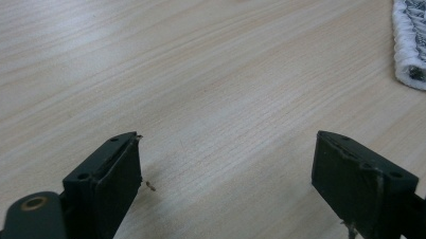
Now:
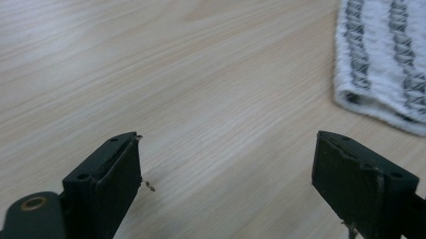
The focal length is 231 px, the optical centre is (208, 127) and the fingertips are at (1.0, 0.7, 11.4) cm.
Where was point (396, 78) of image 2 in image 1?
out of view
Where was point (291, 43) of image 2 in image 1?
[346, 22]
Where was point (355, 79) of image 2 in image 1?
[421, 54]
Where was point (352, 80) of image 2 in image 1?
[418, 54]
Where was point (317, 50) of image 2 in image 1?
[373, 28]
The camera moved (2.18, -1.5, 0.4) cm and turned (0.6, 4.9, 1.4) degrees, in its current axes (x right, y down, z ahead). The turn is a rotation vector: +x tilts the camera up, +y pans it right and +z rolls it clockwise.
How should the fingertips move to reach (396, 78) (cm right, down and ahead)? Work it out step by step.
Same point in image 1: out of view, so can't triangulate
Estimated depth ≈ 15.0 cm
Right of the camera ≈ 12.4 cm
Down from the camera ≈ -3.2 cm
Offset = (right, down, depth) - fingertips = (12.4, -3.2, 15.0) - (1.0, 0.7, 11.4) = (11.4, -3.9, 3.6) cm
Between the fingers? no
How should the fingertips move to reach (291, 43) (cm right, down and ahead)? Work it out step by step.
Same point in image 1: (346, 22)
Lens distortion: small
Corrected for the turn = (346, 22) rotated by (-0.6, -4.9, -1.4) degrees = (317, 27)
Disparity in x = 317 - 291 = 26 px
Pixels from centre = 317 - 208 = 109 px
Depth = (focal length × move right - pixels from centre × move ahead) / disparity = (231 × 2.18 - 109 × 0.4) / 26 = (503.58 - 43.6) / 26 = 459.98 / 26 = 17.7 cm
Right of the camera = (x - centre x) × depth / focal length = (291 - 208) × 17.7 / 231 = 6.4 cm
Down from the camera = (y - centre y) × depth / focal length = (43 - 127) × 17.7 / 231 = -6.4 cm
Offset = (right, down, depth) - fingertips = (6.4, -6.4, 17.7) - (1.0, 0.7, 11.4) = (5.4, -7.1, 6.3) cm
Between the fingers? no
